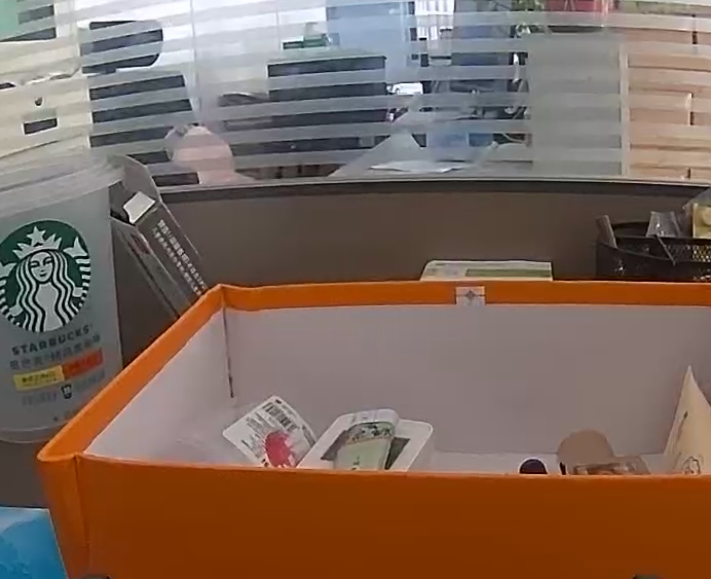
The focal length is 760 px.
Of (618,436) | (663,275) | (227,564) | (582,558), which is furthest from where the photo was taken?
(663,275)

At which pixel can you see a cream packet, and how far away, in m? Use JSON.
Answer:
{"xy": [699, 436], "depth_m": 0.333}

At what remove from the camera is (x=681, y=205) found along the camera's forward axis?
0.523m

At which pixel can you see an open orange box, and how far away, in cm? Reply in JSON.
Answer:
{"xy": [447, 549], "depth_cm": 22.4}

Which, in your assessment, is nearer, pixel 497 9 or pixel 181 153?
pixel 497 9

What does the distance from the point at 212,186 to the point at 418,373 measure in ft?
0.879

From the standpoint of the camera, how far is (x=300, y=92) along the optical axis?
1.873 feet

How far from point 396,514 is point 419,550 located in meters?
0.015

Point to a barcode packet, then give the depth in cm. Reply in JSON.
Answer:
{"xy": [272, 431], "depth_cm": 36.2}

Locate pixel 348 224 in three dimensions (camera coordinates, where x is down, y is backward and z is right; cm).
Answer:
(-4.9, -58.4, -0.5)

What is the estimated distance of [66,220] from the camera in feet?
1.508

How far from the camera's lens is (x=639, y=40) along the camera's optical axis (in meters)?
0.506

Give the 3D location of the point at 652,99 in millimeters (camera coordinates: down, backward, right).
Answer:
(-143, -516, 212)

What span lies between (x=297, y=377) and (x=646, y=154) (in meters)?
0.303

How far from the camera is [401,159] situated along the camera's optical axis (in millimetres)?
571

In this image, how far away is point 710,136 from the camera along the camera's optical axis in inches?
20.19

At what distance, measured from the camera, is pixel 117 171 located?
493 millimetres

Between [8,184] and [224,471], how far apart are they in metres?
0.313

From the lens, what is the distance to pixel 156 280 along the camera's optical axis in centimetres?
54.9

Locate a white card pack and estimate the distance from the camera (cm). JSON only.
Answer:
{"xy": [370, 441], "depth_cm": 36.7}

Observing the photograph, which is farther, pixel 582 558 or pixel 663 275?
pixel 663 275
